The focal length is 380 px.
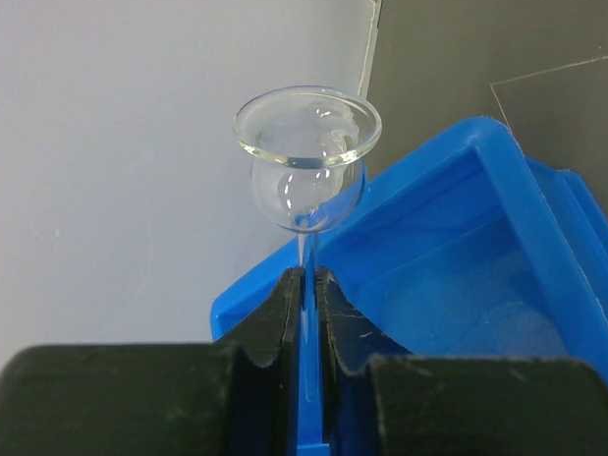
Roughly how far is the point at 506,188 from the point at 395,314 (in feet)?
0.45

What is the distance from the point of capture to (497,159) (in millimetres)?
108

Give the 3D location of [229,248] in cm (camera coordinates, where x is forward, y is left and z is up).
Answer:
(27.4, 5.3, -1.4)

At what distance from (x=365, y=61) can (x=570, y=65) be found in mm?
157

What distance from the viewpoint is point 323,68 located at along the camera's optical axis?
286mm

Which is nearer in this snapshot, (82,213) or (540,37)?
(540,37)

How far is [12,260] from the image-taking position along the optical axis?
0.658 ft

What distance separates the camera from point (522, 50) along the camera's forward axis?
0.607 ft

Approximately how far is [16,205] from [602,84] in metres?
0.28

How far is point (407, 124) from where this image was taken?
0.782ft

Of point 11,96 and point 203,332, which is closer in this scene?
point 11,96

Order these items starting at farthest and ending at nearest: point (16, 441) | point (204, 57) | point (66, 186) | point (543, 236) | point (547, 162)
point (204, 57), point (66, 186), point (547, 162), point (543, 236), point (16, 441)

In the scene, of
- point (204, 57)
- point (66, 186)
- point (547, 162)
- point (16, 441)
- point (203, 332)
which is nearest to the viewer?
point (16, 441)

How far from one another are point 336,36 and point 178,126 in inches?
5.49

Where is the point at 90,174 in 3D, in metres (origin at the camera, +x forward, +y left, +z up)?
(0.213, 0.119, 0.030)

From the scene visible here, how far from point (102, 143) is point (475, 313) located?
219 mm

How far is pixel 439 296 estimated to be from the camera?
0.678ft

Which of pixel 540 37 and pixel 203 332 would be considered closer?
pixel 540 37

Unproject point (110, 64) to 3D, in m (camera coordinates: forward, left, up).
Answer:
(0.208, 0.105, 0.089)

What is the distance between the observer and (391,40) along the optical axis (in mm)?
251

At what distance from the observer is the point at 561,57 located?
0.562 feet

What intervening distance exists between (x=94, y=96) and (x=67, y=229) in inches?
2.92

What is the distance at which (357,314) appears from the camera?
9.8 cm
